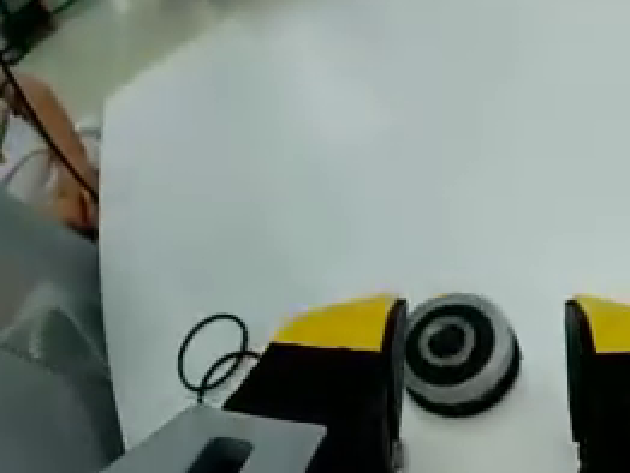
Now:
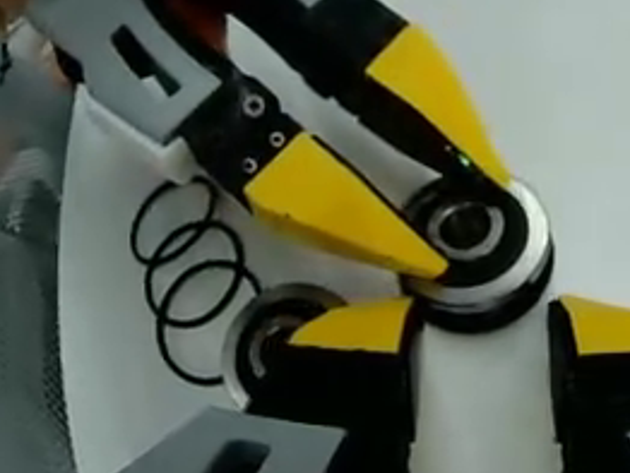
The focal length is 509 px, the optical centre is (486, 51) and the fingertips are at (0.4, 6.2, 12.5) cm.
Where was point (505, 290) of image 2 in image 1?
[483, 385]
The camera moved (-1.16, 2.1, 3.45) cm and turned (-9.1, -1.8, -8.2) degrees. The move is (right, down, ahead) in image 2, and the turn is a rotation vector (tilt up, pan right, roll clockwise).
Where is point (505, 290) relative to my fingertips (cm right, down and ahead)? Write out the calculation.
In image 1: (483, 385)
Lens distortion: too large to triangulate
Estimated depth ≈ 11.0 cm
Right of the camera ≈ 0.4 cm
Down from the camera ≈ 5.6 cm
Offset = (right, down, depth) - fingertips = (0.4, 5.6, 11.0) - (0.4, 6.2, 12.5) = (0.0, -0.6, -1.5) cm
Between the fingers? yes
